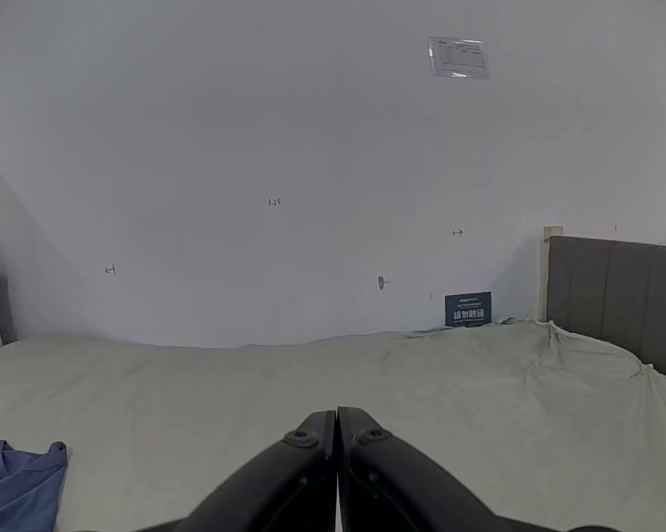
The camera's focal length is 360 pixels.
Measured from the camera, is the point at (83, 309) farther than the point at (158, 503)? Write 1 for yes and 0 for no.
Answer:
1
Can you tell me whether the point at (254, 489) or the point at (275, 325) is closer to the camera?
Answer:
point at (254, 489)
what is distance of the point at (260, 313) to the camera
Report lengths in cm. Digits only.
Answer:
119.8
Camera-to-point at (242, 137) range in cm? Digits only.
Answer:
112.8
